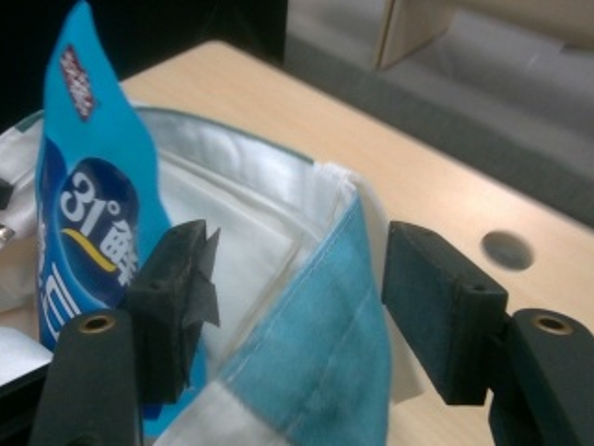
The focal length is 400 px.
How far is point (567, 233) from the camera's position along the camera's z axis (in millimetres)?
445

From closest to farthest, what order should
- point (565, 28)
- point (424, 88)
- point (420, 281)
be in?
1. point (420, 281)
2. point (565, 28)
3. point (424, 88)

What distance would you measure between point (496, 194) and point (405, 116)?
1245 mm

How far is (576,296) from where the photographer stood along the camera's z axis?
39.7 cm

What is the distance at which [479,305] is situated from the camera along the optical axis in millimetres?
74

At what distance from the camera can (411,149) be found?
518 mm

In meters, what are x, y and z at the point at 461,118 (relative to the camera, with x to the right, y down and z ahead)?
(0.639, -0.412, 1.646)

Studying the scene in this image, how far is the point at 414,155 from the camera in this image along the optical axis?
1.677ft

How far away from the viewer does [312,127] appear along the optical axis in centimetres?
53.4

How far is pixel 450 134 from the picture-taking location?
1.580m

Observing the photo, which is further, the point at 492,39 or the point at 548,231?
the point at 492,39

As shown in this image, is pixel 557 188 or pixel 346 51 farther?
pixel 346 51

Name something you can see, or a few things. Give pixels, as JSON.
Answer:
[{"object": "pouch", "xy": [90, 186]}]

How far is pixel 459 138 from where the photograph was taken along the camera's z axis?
1.567m

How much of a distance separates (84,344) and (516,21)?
1.729m

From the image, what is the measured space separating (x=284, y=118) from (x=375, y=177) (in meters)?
0.152

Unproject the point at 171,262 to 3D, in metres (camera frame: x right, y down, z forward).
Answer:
(-0.025, 0.008, 0.078)

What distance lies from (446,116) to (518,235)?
133.2 centimetres
